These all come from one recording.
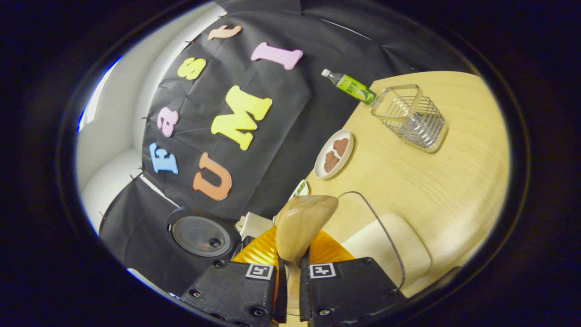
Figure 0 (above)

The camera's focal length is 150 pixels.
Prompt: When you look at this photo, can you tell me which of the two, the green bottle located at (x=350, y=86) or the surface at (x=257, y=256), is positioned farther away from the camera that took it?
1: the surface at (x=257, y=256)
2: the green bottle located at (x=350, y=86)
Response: 2

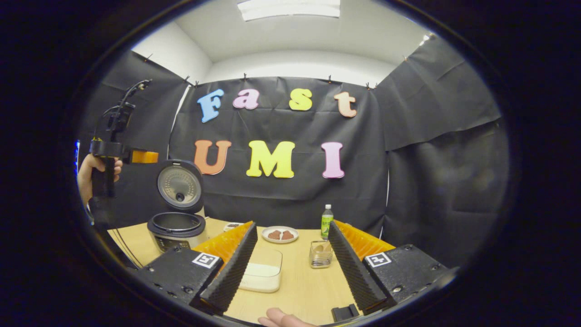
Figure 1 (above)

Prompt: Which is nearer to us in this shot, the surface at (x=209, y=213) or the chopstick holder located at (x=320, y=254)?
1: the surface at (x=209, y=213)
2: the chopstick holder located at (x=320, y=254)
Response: 2

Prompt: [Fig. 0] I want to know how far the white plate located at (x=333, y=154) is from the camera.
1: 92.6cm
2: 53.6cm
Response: 2

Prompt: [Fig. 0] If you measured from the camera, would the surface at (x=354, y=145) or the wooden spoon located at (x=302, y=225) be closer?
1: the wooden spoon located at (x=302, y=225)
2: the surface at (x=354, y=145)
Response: 1

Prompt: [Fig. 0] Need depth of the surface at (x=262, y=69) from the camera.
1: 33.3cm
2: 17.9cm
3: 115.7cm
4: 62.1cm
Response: 4

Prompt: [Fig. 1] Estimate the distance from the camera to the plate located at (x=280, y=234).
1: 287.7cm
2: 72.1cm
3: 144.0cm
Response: 2

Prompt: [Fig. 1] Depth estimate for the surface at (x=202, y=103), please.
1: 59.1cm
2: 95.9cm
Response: 2

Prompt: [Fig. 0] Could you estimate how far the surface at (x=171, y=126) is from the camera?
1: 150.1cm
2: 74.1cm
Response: 2

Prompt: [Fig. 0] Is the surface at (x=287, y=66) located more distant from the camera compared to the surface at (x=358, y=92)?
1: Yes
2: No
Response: 1

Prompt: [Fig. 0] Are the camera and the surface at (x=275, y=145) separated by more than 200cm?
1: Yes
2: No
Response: 2

